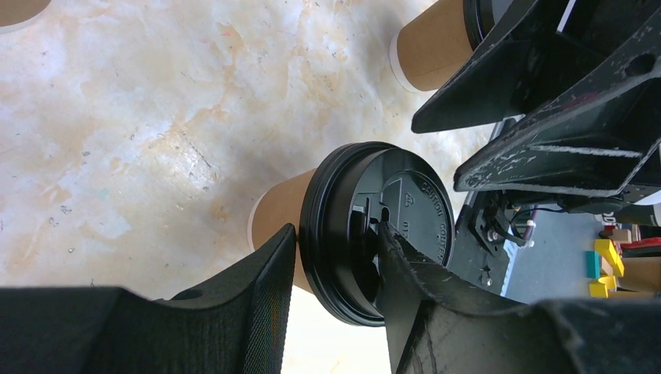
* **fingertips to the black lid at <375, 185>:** 2.7 centimetres
